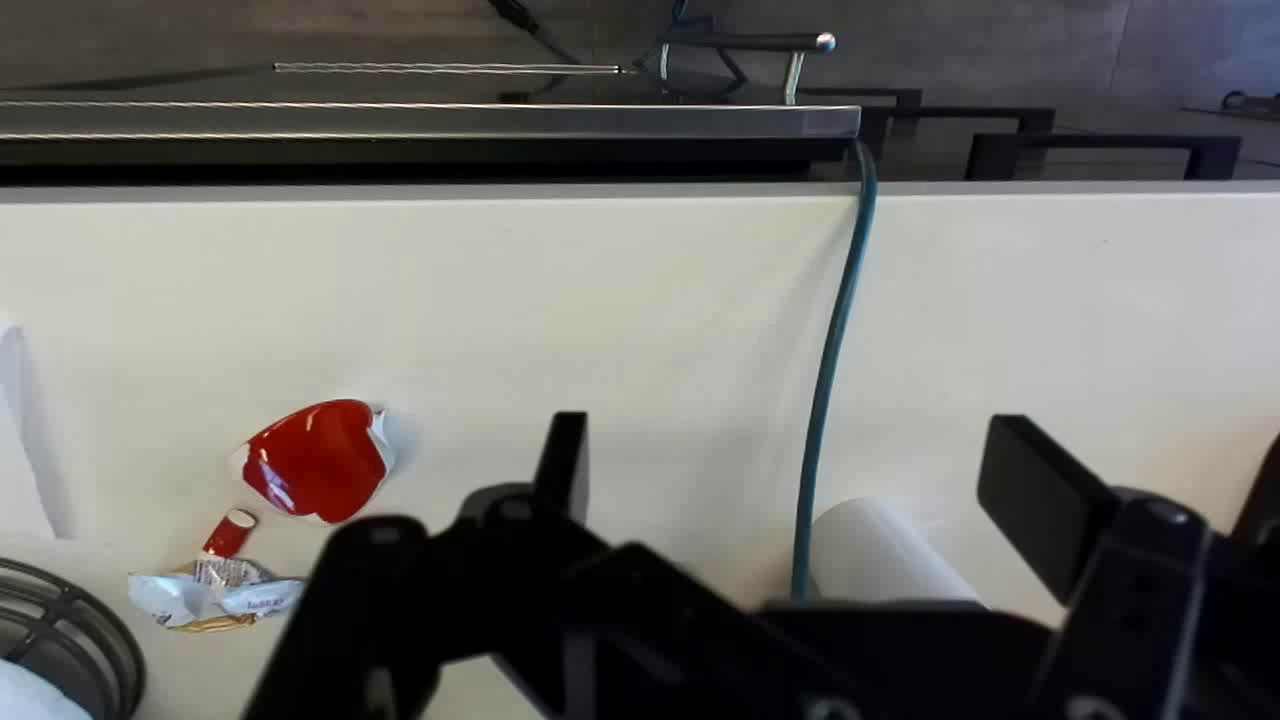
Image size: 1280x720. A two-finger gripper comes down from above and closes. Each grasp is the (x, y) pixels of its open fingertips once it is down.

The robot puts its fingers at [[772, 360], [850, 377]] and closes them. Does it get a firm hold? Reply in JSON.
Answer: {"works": true}

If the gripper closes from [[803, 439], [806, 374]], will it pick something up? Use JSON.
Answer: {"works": false, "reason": "too_narrow"}

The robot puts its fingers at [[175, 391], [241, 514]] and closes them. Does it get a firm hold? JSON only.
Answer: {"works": false, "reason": "misses"}

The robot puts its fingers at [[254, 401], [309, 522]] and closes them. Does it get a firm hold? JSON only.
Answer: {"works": true}

